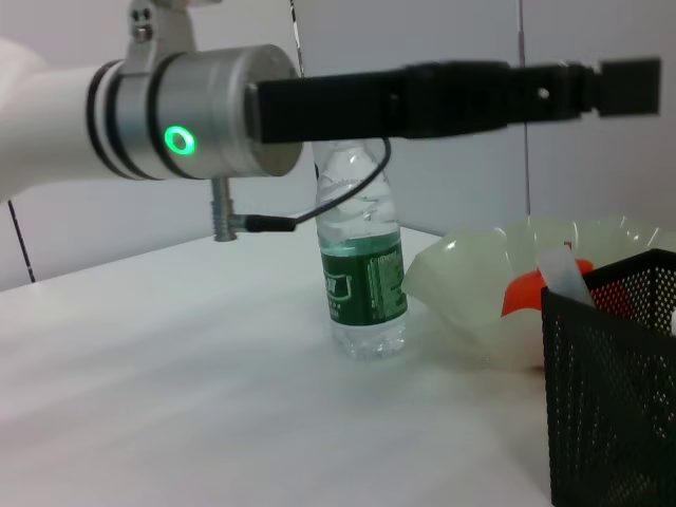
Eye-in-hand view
How much depth separates the surface at (501, 189) from the surface at (352, 63)? Answer in centimeters. Round it. Don't use digits.
=> Sixteen centimetres.
Compared with the surface at (562, 437), is the surface at (18, 258) farther from the camera? True or false?
=> True.
I'm wondering how far the surface at (158, 208) is from the surface at (501, 189). Answer in centimeters. Round it. Don't use digits.
=> Forty-five centimetres.
quick check: the surface at (644, 26) or the surface at (376, 450) closer to cam?
=> The surface at (376, 450).
